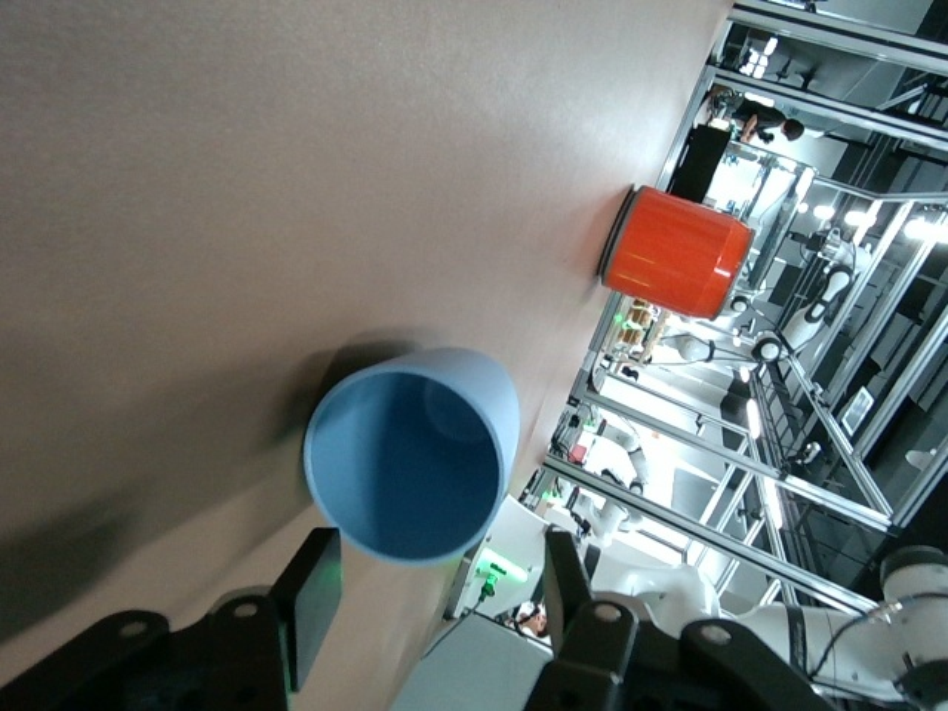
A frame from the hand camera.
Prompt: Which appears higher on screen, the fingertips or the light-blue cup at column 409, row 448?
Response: The light-blue cup at column 409, row 448

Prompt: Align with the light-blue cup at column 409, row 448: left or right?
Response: Left

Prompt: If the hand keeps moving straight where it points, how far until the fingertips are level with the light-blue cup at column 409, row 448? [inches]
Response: Approx. 4.0 in

